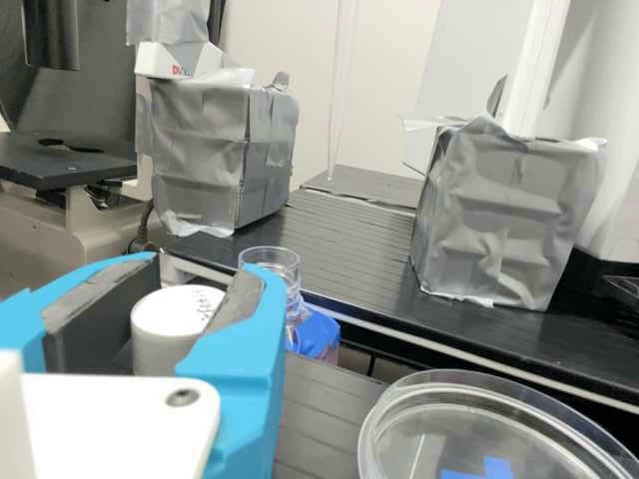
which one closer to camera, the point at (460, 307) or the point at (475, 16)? The point at (460, 307).
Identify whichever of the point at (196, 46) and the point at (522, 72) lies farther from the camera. The point at (196, 46).
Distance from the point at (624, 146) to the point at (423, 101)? 27.9 centimeters.
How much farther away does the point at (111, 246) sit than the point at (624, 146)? 14.5 centimeters.
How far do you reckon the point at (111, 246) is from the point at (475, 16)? 42.1 centimeters.
